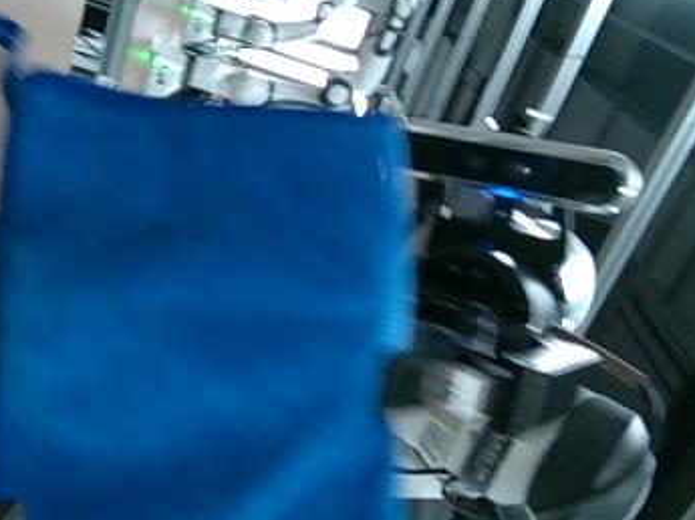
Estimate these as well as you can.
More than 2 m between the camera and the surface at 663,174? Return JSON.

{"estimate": false}

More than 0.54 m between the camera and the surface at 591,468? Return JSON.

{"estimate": false}

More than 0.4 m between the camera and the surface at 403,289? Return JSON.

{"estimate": false}

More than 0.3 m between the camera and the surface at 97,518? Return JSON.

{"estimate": false}

